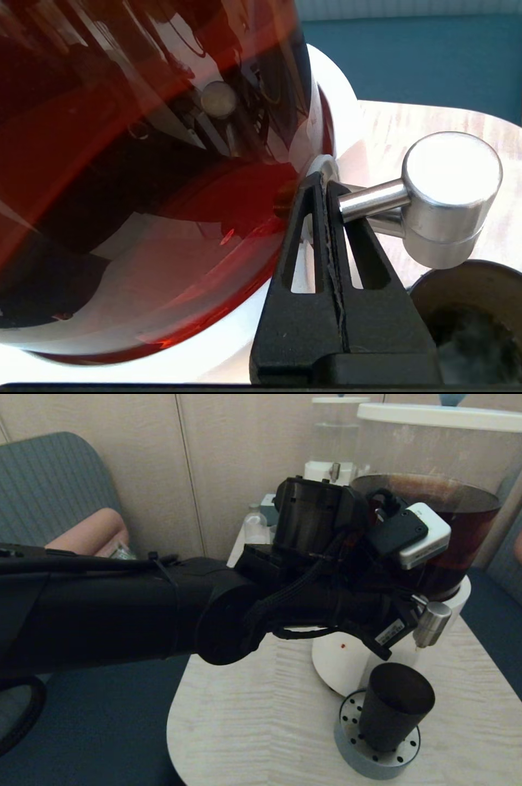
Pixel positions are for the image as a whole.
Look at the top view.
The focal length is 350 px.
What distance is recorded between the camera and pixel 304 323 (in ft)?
0.237

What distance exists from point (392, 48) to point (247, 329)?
1.014 m

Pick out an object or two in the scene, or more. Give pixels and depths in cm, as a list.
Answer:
- steel dispenser tap (449, 191): 8.6 cm

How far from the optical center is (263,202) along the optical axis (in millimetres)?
115

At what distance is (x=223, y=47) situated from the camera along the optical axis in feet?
0.285

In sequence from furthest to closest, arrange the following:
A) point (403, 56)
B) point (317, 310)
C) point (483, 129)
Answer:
point (403, 56) → point (483, 129) → point (317, 310)

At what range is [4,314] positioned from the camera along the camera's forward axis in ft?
0.324

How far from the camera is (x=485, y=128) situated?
386 millimetres

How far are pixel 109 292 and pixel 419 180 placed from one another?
0.089 m

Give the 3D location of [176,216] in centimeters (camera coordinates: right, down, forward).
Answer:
(-2.2, 0.5, 9.8)

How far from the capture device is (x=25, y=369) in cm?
13.7

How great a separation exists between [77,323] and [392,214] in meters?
0.100

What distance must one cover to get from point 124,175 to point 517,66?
1.010 m

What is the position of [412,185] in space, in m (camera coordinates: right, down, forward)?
(0.040, -0.003, 0.090)

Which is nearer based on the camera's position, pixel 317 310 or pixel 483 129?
pixel 317 310

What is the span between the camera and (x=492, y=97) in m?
0.771

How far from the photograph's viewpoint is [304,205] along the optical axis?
0.363 feet

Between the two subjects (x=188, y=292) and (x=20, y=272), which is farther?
(x=188, y=292)
